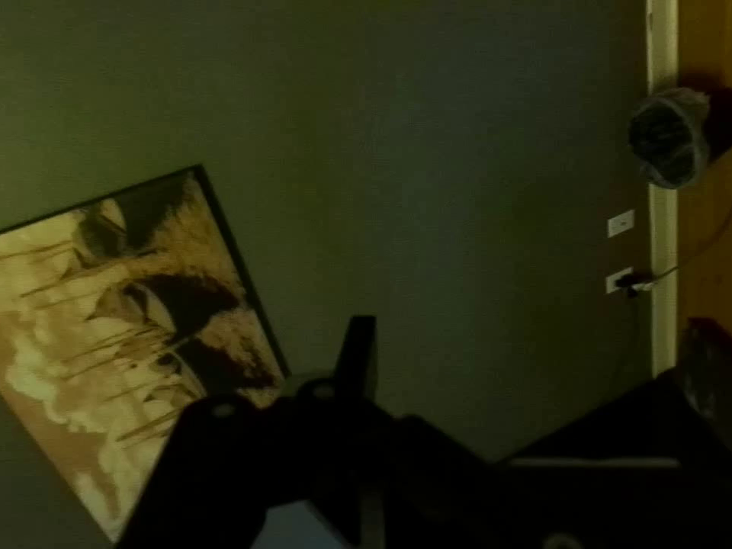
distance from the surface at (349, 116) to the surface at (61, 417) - 100 cm
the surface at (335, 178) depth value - 145 cm
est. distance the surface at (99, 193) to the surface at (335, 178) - 53 cm
